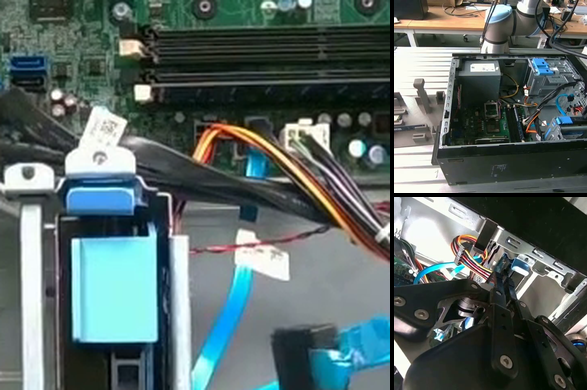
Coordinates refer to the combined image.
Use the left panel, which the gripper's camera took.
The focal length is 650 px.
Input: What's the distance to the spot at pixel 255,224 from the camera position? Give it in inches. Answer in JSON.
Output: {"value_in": 10.3}
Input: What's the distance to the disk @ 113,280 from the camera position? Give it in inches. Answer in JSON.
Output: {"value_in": 6.2}
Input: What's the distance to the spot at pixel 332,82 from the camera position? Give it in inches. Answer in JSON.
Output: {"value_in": 11.2}
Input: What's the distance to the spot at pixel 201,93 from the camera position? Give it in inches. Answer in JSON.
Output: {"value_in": 11.3}
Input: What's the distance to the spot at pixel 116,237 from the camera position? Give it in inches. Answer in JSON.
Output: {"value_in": 6.3}
